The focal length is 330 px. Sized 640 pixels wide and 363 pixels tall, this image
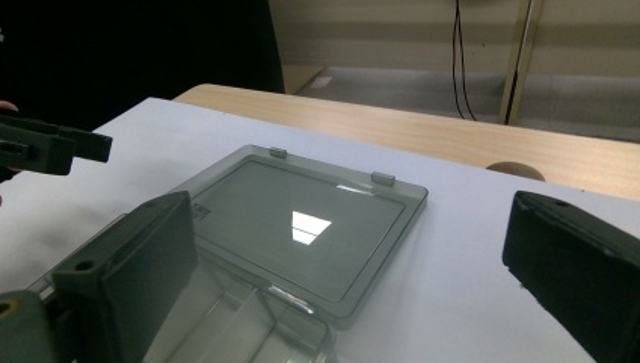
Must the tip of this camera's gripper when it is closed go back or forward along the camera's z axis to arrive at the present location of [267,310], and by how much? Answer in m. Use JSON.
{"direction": "forward", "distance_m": 0.081}

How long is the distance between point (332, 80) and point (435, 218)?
1.678m

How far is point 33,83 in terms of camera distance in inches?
27.98

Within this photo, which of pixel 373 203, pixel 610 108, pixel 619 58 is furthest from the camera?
pixel 610 108

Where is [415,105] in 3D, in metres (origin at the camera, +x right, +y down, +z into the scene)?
(0.441, -0.346, 1.499)

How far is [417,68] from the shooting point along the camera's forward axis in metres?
1.381

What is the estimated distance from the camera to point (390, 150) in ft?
1.052

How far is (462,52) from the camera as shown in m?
1.257

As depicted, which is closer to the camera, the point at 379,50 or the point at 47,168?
the point at 47,168

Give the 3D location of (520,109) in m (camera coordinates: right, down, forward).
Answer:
(0.874, -0.310, 1.420)

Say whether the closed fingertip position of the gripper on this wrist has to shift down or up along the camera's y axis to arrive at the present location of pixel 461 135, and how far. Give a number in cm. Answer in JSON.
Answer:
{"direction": "up", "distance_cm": 5.6}

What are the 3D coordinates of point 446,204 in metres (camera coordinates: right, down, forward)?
(0.099, 0.019, 0.256)

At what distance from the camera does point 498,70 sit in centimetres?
125.2

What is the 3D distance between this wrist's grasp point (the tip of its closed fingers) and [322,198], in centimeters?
17.4

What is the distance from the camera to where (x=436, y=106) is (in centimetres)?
146.1

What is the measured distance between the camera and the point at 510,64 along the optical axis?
121.1 centimetres

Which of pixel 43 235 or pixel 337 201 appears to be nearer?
pixel 337 201

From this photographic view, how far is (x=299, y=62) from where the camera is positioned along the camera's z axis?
5.365 feet

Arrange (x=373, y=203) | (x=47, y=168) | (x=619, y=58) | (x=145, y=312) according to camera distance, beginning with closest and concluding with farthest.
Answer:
(x=145, y=312) → (x=47, y=168) → (x=373, y=203) → (x=619, y=58)

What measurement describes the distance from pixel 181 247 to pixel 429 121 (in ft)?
1.168

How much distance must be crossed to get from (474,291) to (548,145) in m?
0.200

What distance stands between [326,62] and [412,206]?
1434mm

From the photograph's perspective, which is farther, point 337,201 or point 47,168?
point 337,201

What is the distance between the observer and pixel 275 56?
4.135ft

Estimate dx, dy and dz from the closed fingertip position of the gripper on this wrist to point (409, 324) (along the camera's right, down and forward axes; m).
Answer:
(0.045, 0.078, 0.081)

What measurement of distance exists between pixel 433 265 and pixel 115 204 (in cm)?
31.5

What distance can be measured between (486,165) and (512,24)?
1099 millimetres
